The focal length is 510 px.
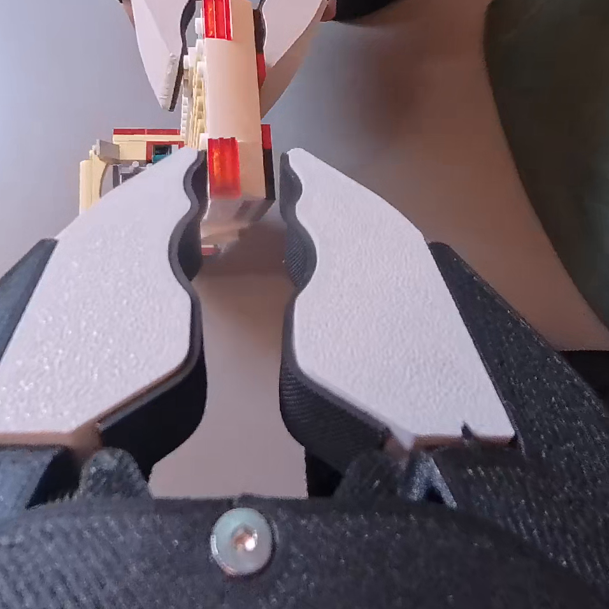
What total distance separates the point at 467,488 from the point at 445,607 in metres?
0.015

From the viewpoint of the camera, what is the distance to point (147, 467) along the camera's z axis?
80 millimetres

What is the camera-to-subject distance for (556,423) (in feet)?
0.243

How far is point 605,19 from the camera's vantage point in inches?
11.48

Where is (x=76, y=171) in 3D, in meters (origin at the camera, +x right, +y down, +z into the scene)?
(-0.145, -0.085, 0.299)

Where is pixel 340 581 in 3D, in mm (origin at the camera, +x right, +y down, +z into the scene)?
(3, 24, 55)

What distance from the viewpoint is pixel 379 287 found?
0.088 metres

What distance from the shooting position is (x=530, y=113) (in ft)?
1.130

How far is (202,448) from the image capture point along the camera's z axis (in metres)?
0.312

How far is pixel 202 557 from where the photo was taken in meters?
0.055

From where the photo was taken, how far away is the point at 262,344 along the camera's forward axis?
12.70 inches

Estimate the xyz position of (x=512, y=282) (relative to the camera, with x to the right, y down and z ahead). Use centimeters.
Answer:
(13.5, -2.1, 36.3)

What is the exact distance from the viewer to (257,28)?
0.176 m
